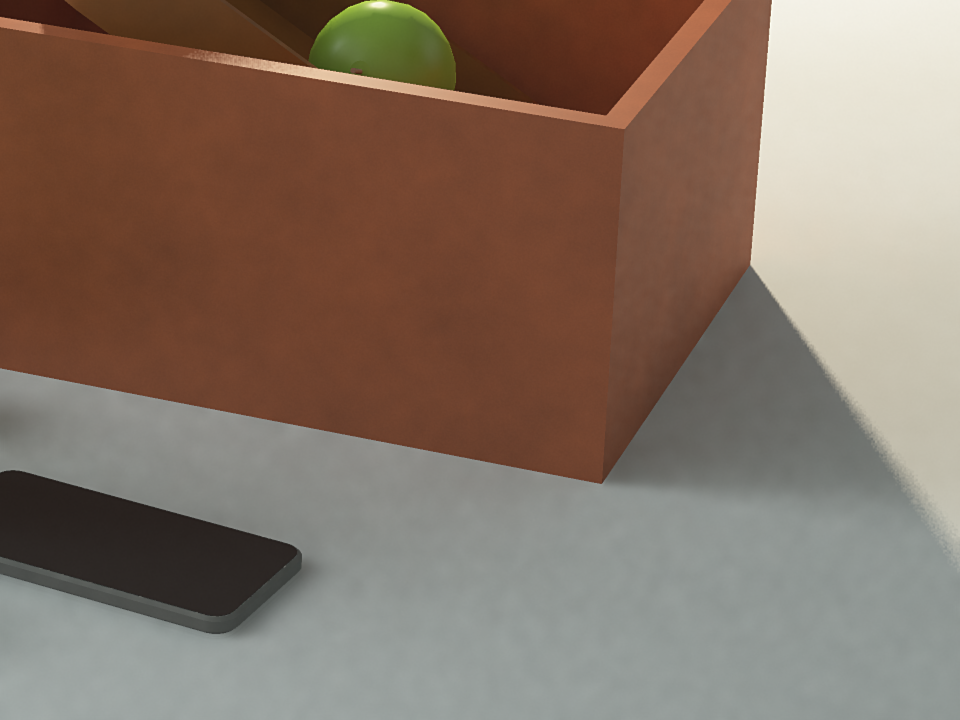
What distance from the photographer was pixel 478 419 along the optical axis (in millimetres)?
1574

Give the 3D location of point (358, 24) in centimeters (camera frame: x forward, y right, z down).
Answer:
(163.7, -5.6, -15.6)

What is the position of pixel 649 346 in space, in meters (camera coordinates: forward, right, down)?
(1.608, 0.077, -0.006)

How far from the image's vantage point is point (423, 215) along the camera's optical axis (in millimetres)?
1541

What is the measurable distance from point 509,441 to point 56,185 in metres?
0.236

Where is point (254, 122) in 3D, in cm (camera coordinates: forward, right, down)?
(155.0, -9.9, -10.4)

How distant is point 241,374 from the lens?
1605 millimetres

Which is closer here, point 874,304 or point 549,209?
point 549,209

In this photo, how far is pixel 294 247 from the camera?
156.9cm

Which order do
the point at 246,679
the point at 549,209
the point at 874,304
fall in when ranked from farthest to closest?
the point at 874,304, the point at 549,209, the point at 246,679

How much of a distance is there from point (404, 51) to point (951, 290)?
0.325 m

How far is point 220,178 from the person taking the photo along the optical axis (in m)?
1.567

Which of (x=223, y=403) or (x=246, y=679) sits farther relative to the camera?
(x=223, y=403)

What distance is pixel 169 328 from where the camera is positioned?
1.608 meters

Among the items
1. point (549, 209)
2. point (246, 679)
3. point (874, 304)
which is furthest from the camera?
point (874, 304)

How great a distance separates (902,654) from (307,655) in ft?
0.799

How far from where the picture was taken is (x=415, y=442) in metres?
1.590

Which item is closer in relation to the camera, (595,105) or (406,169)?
(406,169)

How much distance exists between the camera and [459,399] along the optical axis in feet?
5.161

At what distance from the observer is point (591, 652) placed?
1.434 meters

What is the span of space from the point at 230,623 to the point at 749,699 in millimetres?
213

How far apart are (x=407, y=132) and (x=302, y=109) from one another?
0.049 meters

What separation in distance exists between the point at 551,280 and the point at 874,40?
61.4 centimetres
